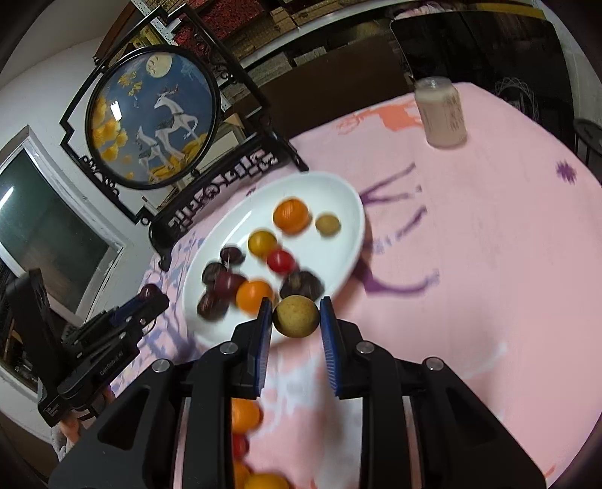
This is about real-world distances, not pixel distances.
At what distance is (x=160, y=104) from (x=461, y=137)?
1.675 ft

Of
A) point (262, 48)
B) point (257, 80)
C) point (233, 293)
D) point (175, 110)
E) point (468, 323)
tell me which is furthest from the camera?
point (257, 80)

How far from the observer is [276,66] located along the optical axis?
866 mm

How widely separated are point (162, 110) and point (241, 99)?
809mm

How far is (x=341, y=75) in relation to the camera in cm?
80.6

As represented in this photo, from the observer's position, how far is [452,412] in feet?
0.14

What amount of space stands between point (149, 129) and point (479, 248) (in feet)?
1.78

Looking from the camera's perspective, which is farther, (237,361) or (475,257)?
(475,257)

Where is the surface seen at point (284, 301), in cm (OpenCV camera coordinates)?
(-0.8, 3.1, 12.4)

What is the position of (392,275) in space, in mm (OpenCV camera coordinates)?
(84, 26, 195)

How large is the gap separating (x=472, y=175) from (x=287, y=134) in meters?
1.04

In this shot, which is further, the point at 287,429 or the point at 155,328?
the point at 155,328

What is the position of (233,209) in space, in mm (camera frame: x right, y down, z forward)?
(-107, -59, 368)

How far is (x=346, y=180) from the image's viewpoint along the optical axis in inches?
12.50

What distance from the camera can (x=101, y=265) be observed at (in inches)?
39.92

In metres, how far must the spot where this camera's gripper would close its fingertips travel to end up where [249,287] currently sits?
0.10

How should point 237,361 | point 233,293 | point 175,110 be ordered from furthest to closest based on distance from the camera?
point 175,110
point 233,293
point 237,361

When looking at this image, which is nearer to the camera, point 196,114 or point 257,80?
point 196,114

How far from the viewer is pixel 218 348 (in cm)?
7.9

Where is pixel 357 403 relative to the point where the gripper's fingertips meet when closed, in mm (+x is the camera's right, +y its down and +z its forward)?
(43, 81, 10)

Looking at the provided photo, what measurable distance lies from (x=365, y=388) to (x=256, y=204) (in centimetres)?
33.4

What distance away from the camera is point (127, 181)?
38.6cm

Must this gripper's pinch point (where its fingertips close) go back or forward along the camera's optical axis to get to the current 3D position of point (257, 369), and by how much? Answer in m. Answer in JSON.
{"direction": "back", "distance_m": 0.056}

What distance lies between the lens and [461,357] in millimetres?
120

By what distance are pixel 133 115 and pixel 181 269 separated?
0.34 meters

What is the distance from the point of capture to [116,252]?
1.11 meters

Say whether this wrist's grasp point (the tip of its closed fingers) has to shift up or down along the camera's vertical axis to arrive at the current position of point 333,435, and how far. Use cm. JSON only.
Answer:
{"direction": "down", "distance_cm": 10.7}
